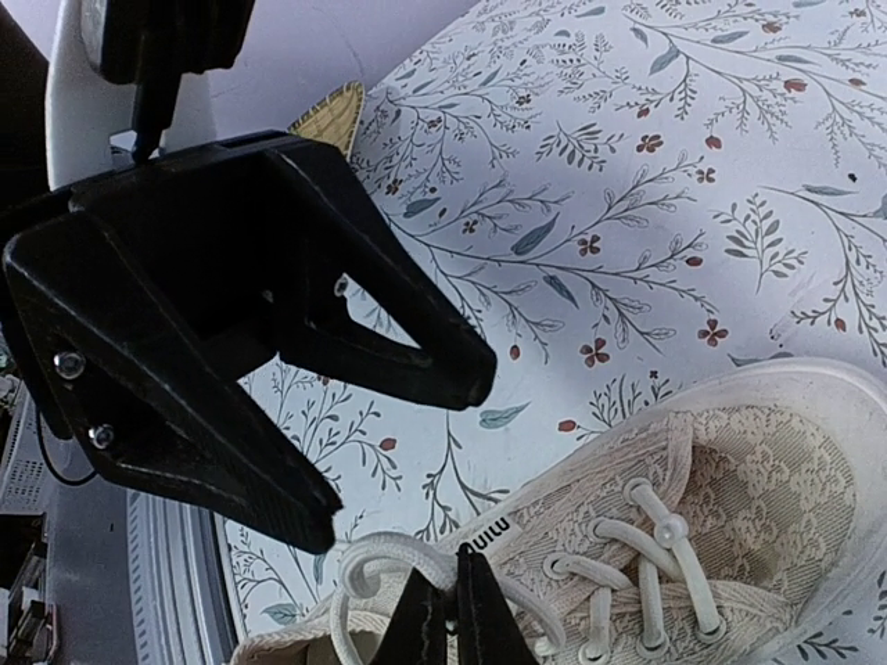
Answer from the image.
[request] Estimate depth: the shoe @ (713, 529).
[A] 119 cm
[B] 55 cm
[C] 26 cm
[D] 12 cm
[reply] D
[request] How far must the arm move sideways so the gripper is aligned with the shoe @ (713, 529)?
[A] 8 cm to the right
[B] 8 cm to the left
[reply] A
